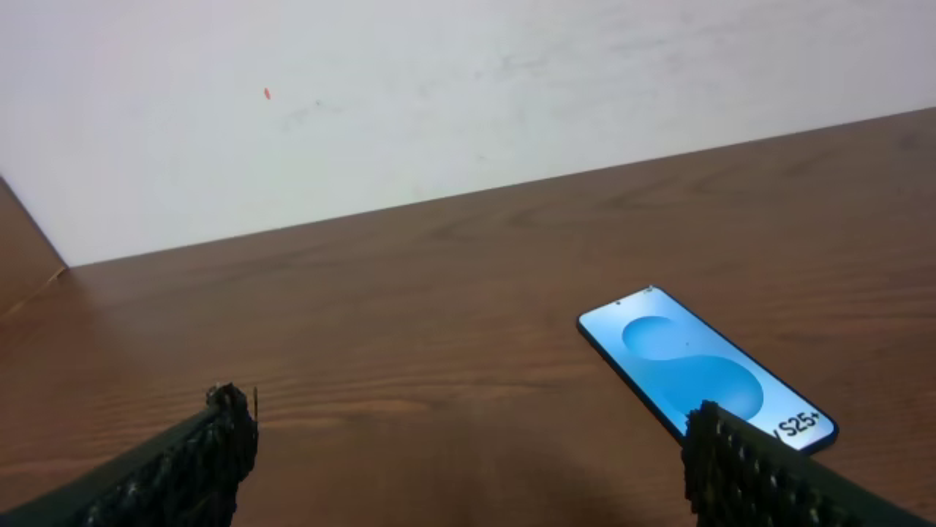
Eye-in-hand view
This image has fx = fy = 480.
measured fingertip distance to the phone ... 250 millimetres
